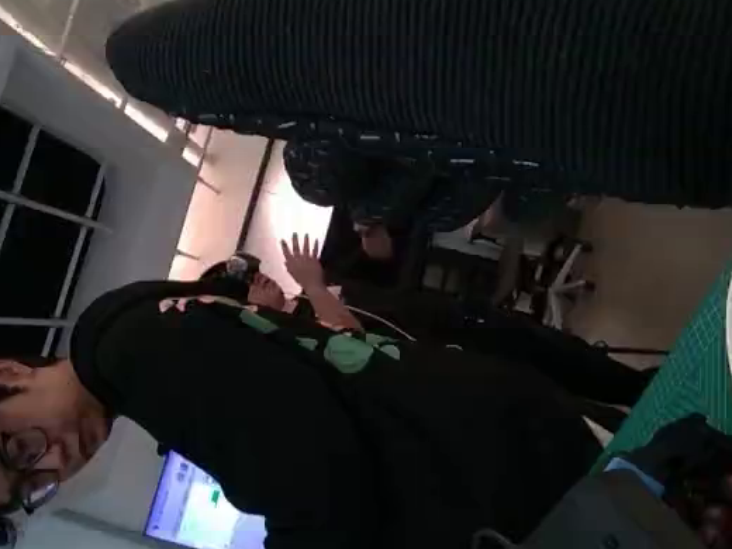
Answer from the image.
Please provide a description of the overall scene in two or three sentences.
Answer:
The photo shows an indoor workspace viewed at a sideways angle, with a person in a black top in the foreground and another person behind raising an open hand. A lit screen is visible near the bottom, and a green surface with grid lines lies at the right. A large dark ribbed shape fills much of the top of the view.
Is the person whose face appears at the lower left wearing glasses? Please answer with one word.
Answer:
Yes
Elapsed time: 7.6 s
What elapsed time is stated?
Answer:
7.6 seconds
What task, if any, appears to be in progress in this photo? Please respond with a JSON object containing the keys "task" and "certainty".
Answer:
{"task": "no clear manipulation task is visible; people are gathered in an indoor workspace", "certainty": "low"}
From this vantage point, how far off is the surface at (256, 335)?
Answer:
about 577 millimetres
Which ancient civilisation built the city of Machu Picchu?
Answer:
The Inca civilisation
